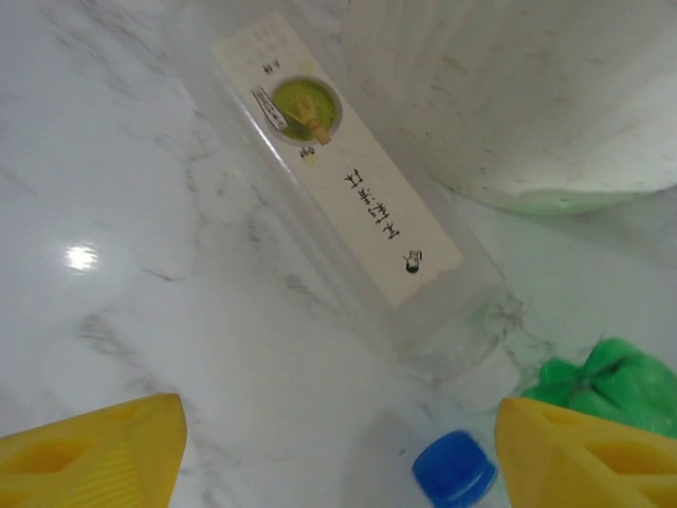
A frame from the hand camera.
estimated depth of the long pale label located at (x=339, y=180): 15.3cm.
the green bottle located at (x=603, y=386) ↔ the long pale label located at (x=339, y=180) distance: 12.9cm.
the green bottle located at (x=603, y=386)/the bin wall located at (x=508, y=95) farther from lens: The green bottle.
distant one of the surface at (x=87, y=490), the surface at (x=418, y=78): The surface at (x=418, y=78).
